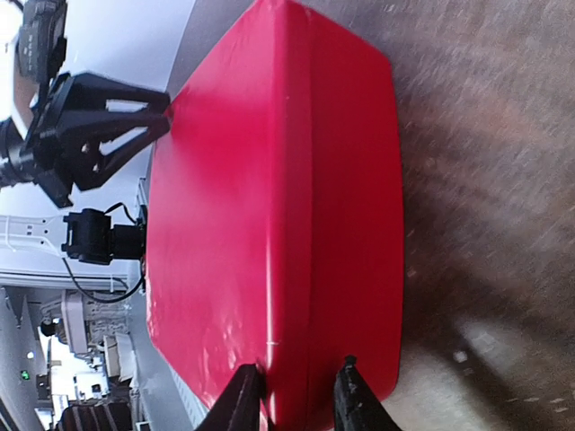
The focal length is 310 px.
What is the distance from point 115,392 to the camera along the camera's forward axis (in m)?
2.670

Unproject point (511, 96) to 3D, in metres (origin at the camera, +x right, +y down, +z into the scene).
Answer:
(0.080, -0.043, 0.085)

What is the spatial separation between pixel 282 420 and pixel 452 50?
15.2cm

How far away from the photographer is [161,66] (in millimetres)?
542

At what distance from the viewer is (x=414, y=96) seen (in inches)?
4.73

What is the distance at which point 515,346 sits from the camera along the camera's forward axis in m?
0.078

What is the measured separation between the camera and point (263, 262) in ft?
0.289

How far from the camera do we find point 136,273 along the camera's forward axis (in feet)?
2.015

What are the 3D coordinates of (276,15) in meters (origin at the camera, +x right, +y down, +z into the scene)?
(-0.006, -0.074, 0.098)

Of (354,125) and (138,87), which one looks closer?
(354,125)

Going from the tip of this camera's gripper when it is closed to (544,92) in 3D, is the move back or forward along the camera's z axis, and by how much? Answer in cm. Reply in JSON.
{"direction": "back", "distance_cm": 1.7}

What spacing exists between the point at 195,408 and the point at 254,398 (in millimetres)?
303

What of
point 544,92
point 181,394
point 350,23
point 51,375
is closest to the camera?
point 544,92

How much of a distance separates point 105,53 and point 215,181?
58.3 centimetres

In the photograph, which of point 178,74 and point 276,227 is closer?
point 276,227

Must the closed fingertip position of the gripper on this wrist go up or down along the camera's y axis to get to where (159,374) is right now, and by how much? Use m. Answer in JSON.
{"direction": "down", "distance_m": 0.222}

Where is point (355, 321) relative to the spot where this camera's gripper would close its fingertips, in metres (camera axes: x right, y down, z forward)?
(0.020, -0.018, 0.006)

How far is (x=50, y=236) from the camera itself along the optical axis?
0.371 meters

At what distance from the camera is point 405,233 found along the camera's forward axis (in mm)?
121

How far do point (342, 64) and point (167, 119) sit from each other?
14.3 cm

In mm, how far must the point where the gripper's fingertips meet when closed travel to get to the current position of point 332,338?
18

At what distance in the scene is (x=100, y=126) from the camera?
16.7 cm

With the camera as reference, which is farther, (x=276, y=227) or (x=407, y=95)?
(x=407, y=95)

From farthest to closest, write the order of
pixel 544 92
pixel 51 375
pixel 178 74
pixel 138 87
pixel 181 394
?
pixel 51 375
pixel 178 74
pixel 181 394
pixel 138 87
pixel 544 92

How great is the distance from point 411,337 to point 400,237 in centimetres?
4.2

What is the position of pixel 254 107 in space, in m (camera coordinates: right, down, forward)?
(-0.013, -0.037, 0.101)

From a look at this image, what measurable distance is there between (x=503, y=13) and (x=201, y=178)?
0.496ft
